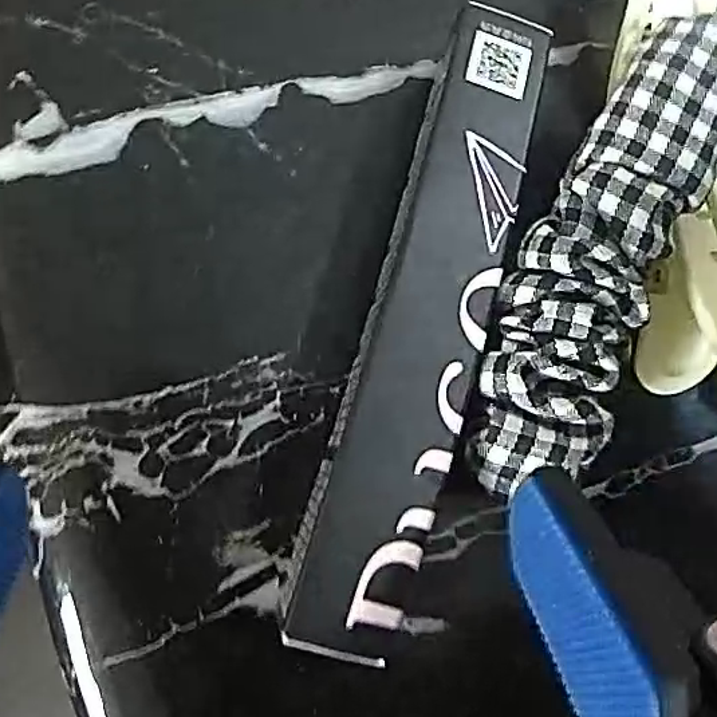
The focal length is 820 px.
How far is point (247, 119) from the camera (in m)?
0.164
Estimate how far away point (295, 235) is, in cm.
16.0
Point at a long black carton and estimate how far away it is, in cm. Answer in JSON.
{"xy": [433, 327], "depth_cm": 13.2}
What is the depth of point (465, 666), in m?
0.144
